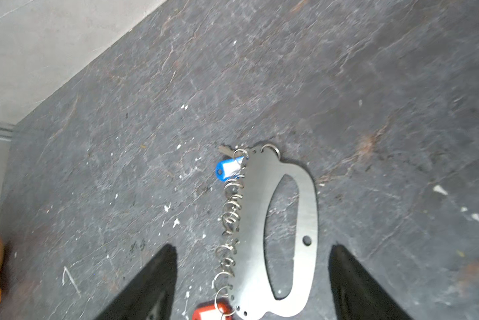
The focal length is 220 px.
Query: What is the current distance between the fingertips and the blue-tagged key in cm? Return JSON.
Result: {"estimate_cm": 15.8}
